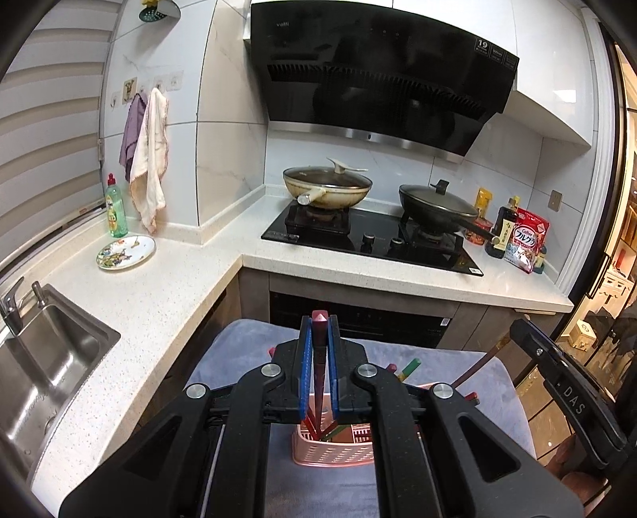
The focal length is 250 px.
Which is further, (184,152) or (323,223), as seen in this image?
(323,223)

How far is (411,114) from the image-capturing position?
0.80 m

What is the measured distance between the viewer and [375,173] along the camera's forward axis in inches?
42.16

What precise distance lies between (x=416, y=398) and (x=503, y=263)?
42.66 inches

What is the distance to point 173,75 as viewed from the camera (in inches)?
17.24

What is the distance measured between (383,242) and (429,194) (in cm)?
23.7

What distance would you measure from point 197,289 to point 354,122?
2.797 ft

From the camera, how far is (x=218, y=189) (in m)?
0.72

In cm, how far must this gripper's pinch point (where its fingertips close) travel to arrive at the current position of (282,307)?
65.0

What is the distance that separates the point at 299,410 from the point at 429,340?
0.83 m

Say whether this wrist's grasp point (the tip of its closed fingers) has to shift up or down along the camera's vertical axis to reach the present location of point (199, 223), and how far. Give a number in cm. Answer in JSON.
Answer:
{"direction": "up", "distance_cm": 13.8}

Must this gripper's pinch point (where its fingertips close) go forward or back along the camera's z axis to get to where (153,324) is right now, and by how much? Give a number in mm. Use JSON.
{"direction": "forward", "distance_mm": 255}

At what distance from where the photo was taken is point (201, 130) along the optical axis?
538mm

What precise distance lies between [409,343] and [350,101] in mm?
924

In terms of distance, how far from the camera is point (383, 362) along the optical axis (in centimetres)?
46.3

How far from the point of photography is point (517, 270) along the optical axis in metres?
0.80

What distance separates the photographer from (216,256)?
630 mm

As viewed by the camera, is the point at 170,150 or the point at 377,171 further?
the point at 377,171

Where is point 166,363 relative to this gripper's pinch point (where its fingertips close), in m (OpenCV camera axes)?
(-0.270, 0.149, 0.211)

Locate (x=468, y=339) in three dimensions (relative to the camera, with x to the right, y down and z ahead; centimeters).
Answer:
(53.8, 29.1, 73.5)

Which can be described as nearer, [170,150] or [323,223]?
[170,150]

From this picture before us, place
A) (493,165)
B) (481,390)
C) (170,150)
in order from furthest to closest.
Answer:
1. (493,165)
2. (170,150)
3. (481,390)

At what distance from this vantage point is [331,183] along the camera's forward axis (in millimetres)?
744

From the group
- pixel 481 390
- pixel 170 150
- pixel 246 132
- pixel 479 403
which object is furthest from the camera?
pixel 246 132

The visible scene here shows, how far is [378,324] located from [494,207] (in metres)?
0.93

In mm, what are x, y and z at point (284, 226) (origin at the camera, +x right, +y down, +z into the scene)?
(-121, -112, 833)

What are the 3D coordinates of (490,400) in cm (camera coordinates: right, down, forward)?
(37.0, 30.5, 36.6)
